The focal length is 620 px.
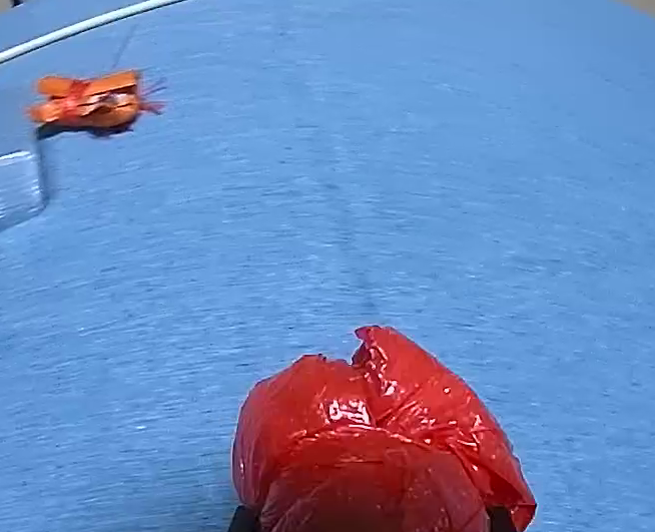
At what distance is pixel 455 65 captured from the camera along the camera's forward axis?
0.416 meters

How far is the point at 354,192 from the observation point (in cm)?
30.8

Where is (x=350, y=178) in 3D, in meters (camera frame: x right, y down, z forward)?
(0.011, -0.045, 0.316)

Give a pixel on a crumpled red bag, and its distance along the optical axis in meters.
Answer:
(383,530), 0.086 meters

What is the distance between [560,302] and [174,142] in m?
0.225

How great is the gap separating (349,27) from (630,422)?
1.191ft

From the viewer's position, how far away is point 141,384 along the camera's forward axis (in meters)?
0.227

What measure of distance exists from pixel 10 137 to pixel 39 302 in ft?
0.515

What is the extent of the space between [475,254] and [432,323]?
4.8cm

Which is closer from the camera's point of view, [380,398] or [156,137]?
[380,398]

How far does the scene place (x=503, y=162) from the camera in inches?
13.00

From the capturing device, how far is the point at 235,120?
14.11 inches

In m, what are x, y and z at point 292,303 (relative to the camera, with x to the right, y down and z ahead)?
(-0.014, 0.015, 0.255)

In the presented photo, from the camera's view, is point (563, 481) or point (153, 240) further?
point (153, 240)

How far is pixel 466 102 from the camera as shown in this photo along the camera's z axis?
1.235ft

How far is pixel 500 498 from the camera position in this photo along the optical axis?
0.106 meters

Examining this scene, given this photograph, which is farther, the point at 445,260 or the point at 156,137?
the point at 156,137

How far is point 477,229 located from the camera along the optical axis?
0.289 meters
